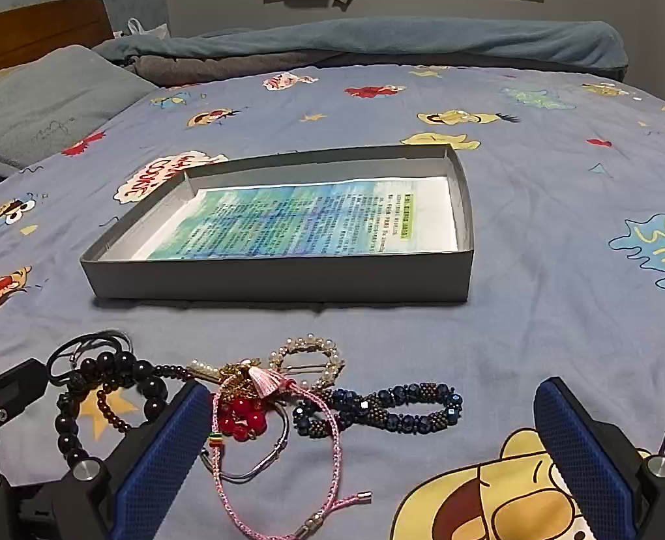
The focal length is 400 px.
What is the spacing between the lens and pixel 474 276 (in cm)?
24.9

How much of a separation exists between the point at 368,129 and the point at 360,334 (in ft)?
1.354

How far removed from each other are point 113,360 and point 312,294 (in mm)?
133

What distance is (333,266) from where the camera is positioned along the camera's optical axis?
230 millimetres

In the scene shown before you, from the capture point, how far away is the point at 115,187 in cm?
50.5

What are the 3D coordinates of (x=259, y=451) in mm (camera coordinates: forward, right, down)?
(169, -35, 83)

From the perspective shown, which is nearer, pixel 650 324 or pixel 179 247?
pixel 650 324

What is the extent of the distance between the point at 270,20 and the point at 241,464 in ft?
8.173

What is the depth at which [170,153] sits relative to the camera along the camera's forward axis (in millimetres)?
596

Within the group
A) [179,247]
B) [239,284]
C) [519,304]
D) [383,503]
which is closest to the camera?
[383,503]

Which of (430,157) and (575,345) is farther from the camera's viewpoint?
(430,157)

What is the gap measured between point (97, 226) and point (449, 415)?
42.6cm

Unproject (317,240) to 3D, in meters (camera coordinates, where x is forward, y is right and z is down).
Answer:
(0.317, -0.012, -0.023)

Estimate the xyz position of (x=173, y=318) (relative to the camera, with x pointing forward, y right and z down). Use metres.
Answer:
(0.260, -0.110, 0.033)

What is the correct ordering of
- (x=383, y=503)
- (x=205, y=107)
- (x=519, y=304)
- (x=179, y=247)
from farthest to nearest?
(x=205, y=107) → (x=179, y=247) → (x=519, y=304) → (x=383, y=503)

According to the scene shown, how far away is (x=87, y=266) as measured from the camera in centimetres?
27.8

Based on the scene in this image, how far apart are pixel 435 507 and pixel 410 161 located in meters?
0.316

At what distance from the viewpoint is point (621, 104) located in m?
0.632

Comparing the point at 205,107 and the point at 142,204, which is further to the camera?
the point at 205,107

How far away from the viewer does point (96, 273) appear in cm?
27.8

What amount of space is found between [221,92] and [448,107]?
609 millimetres

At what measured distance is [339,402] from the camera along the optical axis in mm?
177

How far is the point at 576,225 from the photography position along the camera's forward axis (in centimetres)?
28.6
